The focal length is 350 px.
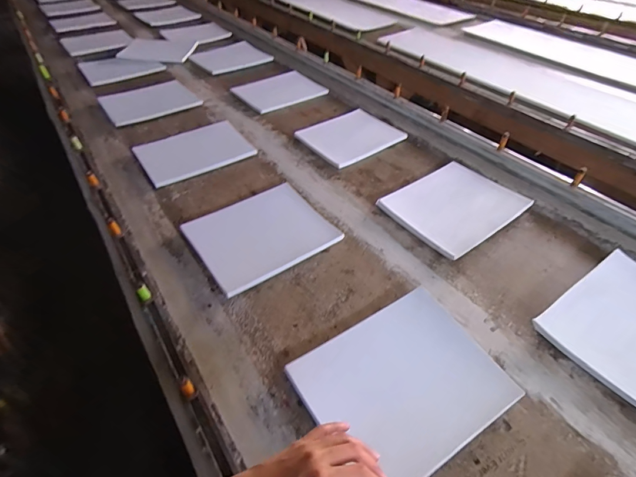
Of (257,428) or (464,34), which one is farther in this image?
(464,34)

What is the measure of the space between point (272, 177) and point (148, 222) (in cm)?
31.0

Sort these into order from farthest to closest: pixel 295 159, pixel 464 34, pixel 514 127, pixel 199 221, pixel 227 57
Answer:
pixel 464 34 > pixel 227 57 > pixel 514 127 > pixel 295 159 > pixel 199 221

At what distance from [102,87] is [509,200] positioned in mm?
1401

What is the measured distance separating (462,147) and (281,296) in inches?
26.16

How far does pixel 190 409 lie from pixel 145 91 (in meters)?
1.159

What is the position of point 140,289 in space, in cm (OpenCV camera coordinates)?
(-28.6, 8.3, 55.9)

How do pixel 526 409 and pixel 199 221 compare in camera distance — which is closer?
pixel 526 409

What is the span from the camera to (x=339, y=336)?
0.558m

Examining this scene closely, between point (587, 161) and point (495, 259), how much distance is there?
687 millimetres

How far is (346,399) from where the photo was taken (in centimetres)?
49.2

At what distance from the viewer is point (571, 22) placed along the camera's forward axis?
180.1 centimetres

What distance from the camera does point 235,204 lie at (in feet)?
2.565

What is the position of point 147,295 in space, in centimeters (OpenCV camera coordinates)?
(-27.8, 9.3, 56.9)

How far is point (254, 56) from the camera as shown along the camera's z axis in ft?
4.667

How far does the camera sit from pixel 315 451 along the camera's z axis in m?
0.334

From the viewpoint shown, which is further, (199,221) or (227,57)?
(227,57)

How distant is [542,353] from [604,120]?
108.1 cm

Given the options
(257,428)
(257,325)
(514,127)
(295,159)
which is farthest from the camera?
(514,127)

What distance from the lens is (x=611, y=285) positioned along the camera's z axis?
61.2cm

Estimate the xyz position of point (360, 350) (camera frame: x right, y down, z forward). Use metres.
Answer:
(0.065, 0.173, 0.538)

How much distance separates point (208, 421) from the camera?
460 mm

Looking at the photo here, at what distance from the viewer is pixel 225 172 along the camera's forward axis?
0.885m
